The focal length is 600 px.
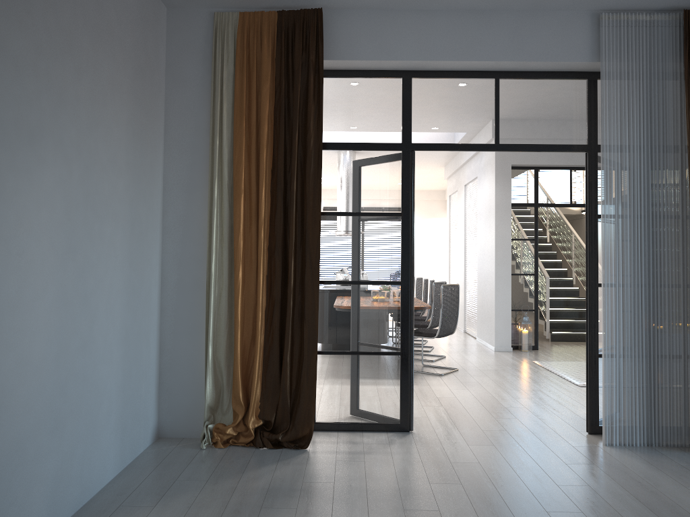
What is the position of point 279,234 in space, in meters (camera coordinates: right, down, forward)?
(-0.45, -0.06, 4.15)

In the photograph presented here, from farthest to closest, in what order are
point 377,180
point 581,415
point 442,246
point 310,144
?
point 442,246 > point 581,415 > point 377,180 > point 310,144

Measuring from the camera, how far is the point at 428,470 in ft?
11.8

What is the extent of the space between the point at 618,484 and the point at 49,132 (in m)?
3.51

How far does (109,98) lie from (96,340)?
1.33 meters

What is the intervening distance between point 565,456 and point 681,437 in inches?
36.7

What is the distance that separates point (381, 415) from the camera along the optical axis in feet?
14.5

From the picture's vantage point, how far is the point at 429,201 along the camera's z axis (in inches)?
671

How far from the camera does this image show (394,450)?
3972mm

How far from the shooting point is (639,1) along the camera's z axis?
4.13m

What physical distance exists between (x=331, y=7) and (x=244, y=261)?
1.92 meters

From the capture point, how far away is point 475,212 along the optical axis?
33.2 feet

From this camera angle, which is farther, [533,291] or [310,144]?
[533,291]

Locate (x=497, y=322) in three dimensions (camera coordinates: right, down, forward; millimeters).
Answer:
(2194, 1140, 8589)

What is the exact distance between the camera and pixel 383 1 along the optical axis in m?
4.17

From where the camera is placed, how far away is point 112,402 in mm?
3394

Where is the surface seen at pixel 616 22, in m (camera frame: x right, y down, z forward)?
(1.94, -1.57, 4.26)

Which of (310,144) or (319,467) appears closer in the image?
(319,467)

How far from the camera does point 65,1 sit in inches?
110

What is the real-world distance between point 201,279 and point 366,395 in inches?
58.0

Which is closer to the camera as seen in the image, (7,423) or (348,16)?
(7,423)

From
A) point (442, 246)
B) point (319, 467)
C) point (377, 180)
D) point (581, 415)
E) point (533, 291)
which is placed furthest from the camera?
point (442, 246)

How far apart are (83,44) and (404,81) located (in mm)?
2329
